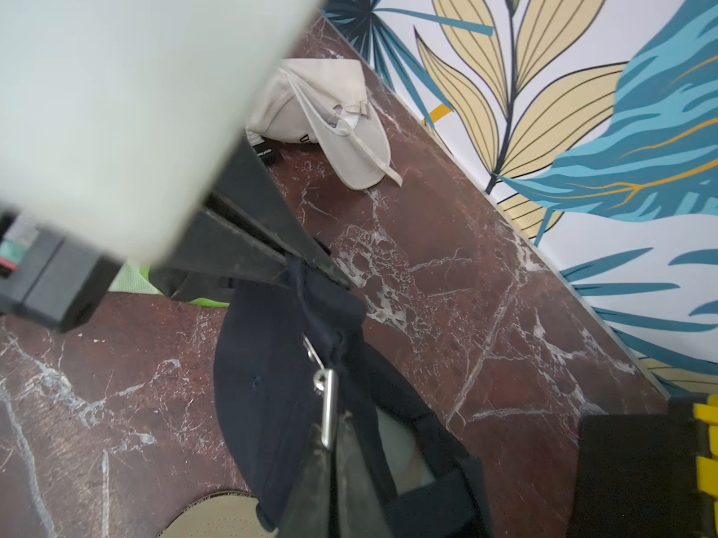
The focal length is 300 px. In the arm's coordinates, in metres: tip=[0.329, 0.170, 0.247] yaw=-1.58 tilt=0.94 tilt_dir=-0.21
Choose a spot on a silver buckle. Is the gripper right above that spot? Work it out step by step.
Silver buckle: at (328, 400)
Going straight down, the gripper lands at: (267, 425)
Error right in the image ≈ -0.004 m
Error up in the image ≈ 0.009 m
Image right, in the arm's axes = (cos(yaw), sin(yaw)) = (cos(-1.58), sin(-1.58)) = (-0.009, -1.000)
Image up, in the arm's axes = (-sin(yaw), cos(yaw)) = (1.000, -0.009)
Move = error right × image right + error up × image up = -0.004 × (-0.009, -1.000) + 0.009 × (1.000, -0.009) = (0.009, 0.004) m
Target = tip + move = (0.329, 0.170) + (0.009, 0.004) = (0.338, 0.174) m
Length of the move = √(0.009² + 0.004²) = 0.010 m
Lined up (within 0.02 m)? 0.010 < 0.02, so yes
